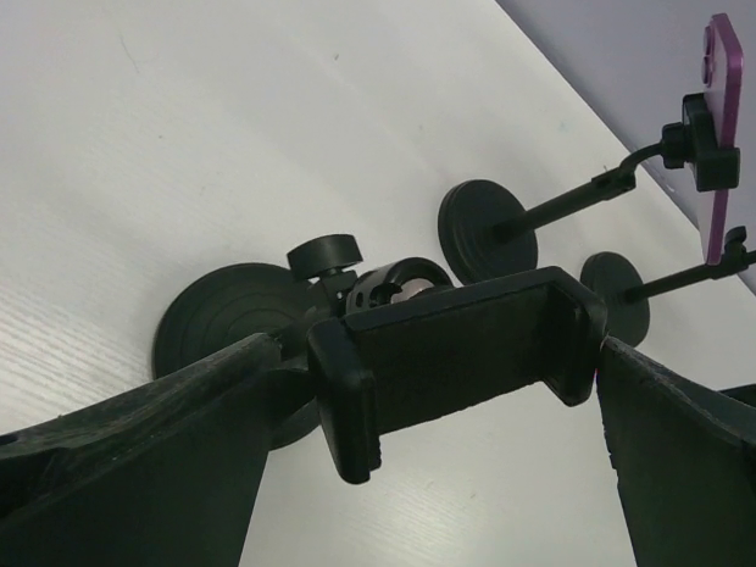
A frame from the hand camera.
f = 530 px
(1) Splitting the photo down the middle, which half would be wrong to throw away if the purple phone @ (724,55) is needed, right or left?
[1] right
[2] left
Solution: 1
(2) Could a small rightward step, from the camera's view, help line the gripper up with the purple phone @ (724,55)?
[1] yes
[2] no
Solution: 1
